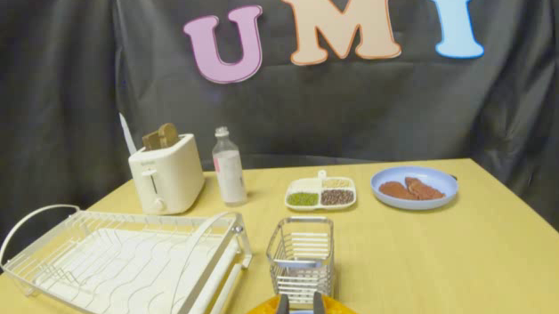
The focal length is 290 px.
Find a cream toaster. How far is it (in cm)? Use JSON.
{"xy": [166, 169], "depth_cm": 58.7}
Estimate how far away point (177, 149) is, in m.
0.61
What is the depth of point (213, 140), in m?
1.02
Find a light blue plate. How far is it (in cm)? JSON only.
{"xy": [435, 178], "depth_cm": 62.9}
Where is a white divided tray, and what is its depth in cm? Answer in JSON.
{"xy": [312, 184], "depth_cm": 68.9}
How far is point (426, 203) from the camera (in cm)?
52.6
